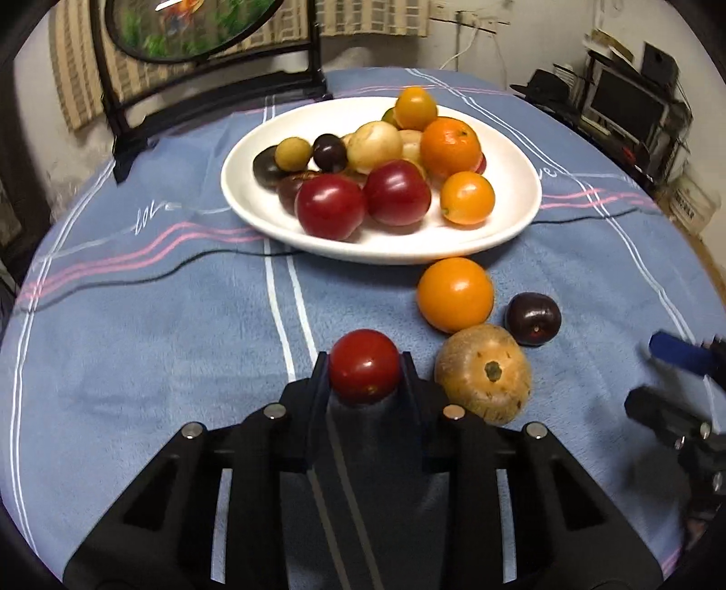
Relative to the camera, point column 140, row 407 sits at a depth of 10.7 cm.
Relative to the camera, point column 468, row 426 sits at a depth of 6.9 cm.
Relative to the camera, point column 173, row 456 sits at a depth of 5.3 cm.
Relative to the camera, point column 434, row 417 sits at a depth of 7.9 cm.
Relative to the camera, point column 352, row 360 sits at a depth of 10.5 cm.
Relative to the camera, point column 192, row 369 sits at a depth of 12.3 cm.
